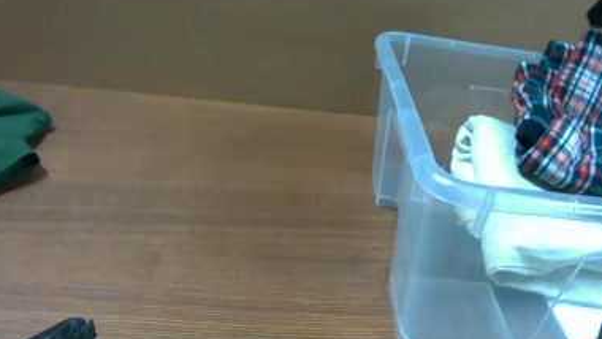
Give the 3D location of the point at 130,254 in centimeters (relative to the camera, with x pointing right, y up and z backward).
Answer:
(-11.8, -5.9, -37.2)

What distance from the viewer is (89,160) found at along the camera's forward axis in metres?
0.474

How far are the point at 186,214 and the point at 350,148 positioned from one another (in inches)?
8.02

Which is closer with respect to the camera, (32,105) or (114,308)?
(114,308)

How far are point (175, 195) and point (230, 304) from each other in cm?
13.5

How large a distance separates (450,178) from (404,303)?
94 millimetres

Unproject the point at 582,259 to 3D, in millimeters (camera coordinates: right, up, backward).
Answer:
(130, -41, -226)

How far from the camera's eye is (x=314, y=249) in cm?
39.6

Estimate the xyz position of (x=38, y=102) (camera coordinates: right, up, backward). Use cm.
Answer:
(-27.3, 7.1, -56.4)

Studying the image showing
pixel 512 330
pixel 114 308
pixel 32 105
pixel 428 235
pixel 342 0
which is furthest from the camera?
pixel 342 0

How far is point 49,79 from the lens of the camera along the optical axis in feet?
1.986

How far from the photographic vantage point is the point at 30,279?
34.2 cm

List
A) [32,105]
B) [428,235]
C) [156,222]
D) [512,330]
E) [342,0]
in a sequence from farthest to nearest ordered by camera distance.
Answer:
[342,0]
[32,105]
[156,222]
[512,330]
[428,235]

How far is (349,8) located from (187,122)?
213 mm

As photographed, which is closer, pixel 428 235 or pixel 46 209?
pixel 428 235

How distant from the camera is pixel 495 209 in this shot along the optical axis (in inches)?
9.18

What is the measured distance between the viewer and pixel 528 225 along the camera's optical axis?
0.246 metres

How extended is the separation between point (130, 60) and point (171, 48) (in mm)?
50

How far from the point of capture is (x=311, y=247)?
396mm

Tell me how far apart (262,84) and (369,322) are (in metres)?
0.348

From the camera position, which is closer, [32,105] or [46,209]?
[46,209]

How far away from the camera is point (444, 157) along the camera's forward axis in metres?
0.476

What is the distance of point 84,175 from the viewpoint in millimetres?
453
